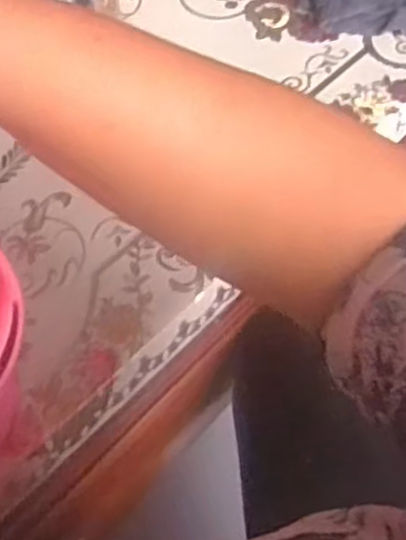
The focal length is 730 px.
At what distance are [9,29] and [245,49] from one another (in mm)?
528

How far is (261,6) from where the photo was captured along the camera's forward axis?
2.572 feet

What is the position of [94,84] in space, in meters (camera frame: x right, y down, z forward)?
(-0.041, -0.070, 0.267)

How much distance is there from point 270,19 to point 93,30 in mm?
548

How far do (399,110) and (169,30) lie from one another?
252mm

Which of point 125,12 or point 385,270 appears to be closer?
point 385,270

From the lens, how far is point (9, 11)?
0.249 meters

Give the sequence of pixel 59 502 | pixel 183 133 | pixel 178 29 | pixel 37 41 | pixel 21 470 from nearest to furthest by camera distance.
pixel 37 41 → pixel 183 133 → pixel 21 470 → pixel 59 502 → pixel 178 29

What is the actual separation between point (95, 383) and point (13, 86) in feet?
1.021

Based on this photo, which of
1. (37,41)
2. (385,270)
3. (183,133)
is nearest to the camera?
(37,41)

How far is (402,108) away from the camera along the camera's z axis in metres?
0.702

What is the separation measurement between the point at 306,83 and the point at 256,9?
0.127m

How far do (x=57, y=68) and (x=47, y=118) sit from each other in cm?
2.2

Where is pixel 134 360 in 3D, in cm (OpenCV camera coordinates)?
(-5.2, 6.7, 55.3)

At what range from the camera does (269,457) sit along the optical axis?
67.2 centimetres

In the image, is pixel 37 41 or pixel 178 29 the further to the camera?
pixel 178 29

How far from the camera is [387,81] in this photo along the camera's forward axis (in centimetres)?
71.6

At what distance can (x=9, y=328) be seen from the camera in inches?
13.02

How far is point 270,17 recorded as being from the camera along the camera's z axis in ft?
2.542

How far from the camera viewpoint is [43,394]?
529mm

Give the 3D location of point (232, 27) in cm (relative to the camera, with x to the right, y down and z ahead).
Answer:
(3.3, -26.0, 76.4)

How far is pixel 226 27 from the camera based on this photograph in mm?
763

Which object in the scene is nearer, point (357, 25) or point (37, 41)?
point (37, 41)
